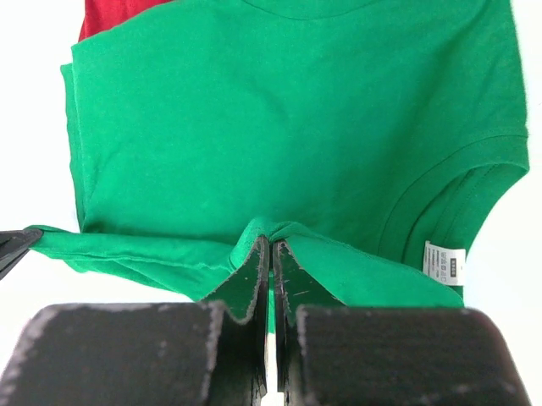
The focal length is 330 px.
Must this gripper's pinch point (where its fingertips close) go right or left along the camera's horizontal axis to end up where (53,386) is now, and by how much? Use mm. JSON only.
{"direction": "left", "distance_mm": 19}

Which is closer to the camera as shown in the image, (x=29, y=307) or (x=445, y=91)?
(x=445, y=91)

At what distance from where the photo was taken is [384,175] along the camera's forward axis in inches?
10.29

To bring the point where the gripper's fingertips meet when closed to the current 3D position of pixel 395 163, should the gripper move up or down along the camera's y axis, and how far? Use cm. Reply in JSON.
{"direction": "up", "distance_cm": 4.9}

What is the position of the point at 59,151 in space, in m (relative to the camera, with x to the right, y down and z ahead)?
(-0.359, -0.089, 0.547)

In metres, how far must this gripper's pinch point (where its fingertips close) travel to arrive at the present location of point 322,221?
0.153

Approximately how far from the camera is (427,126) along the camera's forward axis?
0.238 metres

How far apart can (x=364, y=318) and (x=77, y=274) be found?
2.144ft

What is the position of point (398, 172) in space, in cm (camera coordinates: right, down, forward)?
(9.6, -2.6, 25.6)

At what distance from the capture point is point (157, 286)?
440 millimetres

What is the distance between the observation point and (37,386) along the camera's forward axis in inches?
1.16

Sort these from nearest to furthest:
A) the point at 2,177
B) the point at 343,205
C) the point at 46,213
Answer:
1. the point at 343,205
2. the point at 46,213
3. the point at 2,177

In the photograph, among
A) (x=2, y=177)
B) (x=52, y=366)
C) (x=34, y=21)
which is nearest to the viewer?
(x=52, y=366)

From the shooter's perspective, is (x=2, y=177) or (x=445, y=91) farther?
(x=2, y=177)

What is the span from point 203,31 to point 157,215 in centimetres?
22.5

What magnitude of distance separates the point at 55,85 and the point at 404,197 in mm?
554

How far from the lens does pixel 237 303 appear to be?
7.5cm

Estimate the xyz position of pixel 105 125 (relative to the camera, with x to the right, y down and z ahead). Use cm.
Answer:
(-22.3, -10.5, 43.3)

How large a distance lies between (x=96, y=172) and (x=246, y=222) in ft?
0.908

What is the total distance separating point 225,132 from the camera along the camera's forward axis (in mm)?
336

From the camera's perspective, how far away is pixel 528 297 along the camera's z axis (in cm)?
22.4

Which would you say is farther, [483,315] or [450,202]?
[450,202]

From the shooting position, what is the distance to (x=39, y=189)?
60.9 centimetres

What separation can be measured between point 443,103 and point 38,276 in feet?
2.536

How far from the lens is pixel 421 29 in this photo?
22.8 centimetres

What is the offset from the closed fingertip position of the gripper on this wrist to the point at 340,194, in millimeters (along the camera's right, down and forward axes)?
(57, -26, 133)

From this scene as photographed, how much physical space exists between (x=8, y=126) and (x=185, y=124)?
512mm
